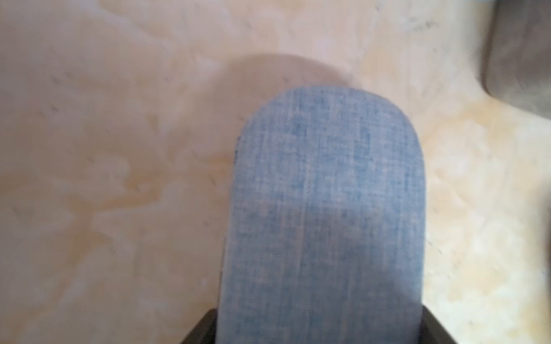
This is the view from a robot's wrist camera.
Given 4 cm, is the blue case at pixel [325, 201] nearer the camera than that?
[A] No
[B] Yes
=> A
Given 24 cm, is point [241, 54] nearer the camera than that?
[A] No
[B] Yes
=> B
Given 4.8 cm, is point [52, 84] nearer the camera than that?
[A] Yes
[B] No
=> B
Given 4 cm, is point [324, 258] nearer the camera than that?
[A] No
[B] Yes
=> A
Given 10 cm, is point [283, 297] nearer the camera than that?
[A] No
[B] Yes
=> B
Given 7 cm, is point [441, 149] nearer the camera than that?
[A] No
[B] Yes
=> A
